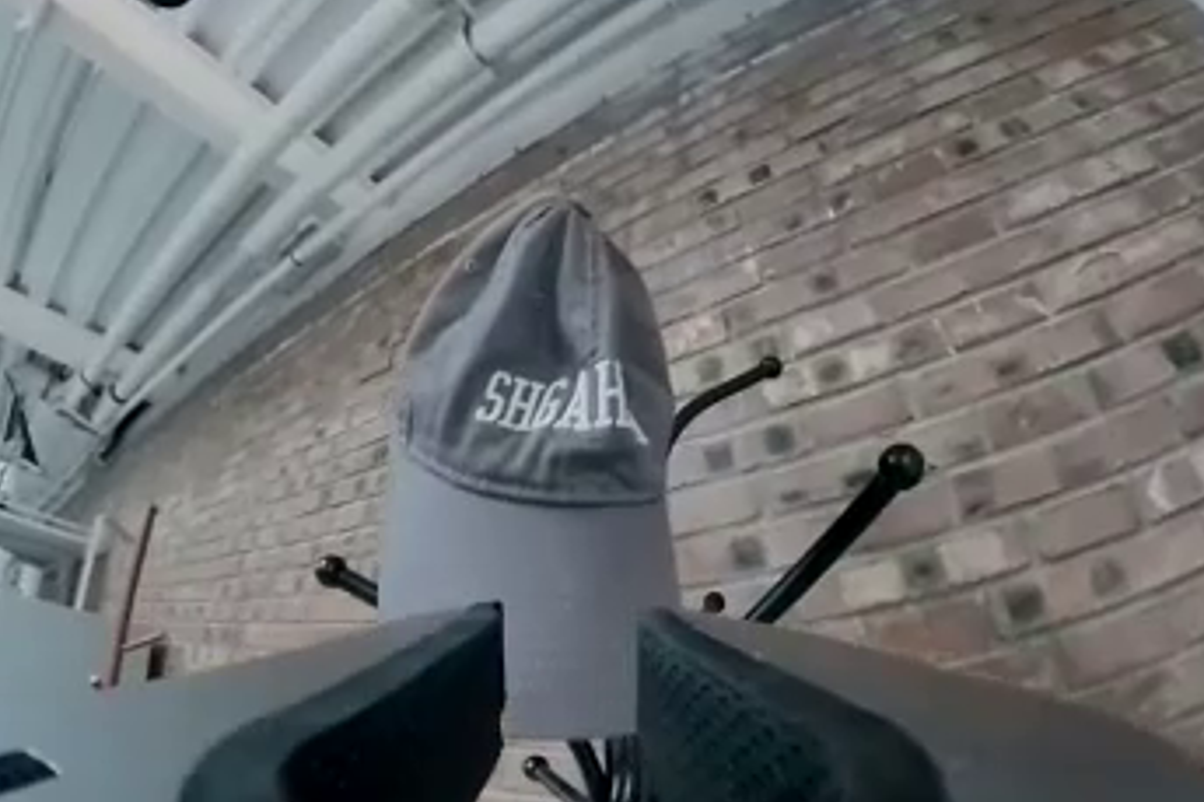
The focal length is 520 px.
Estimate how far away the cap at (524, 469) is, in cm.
20.8
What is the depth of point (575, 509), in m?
0.18
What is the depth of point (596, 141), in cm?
108.9
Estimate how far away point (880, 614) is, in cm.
43.8
